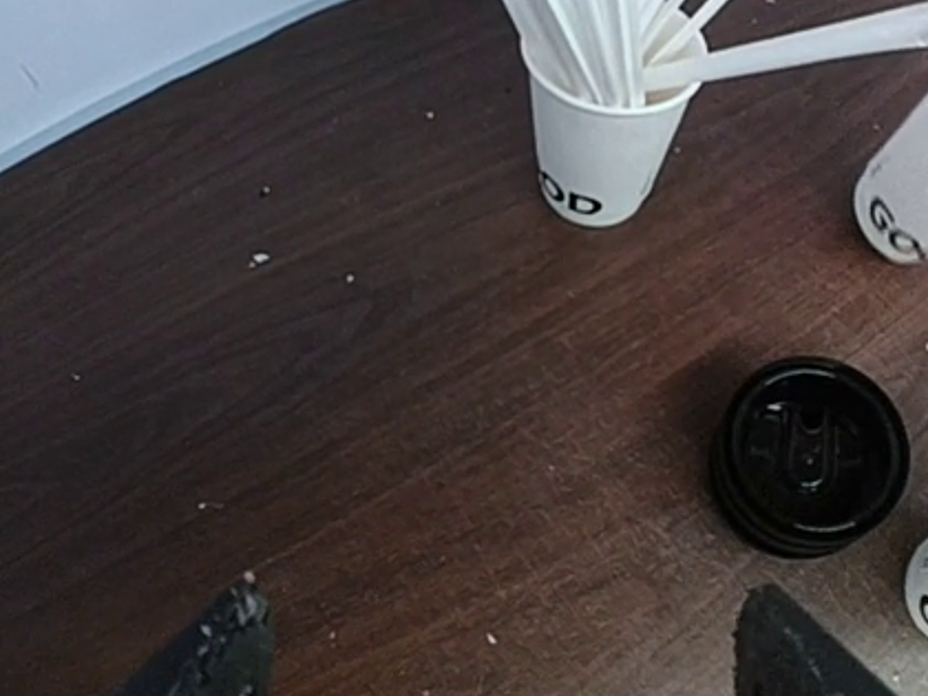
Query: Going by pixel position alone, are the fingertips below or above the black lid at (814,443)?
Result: below
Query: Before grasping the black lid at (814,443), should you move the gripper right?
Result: yes
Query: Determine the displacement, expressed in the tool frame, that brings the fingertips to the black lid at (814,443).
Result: 142 mm right / 126 mm down / 186 mm forward
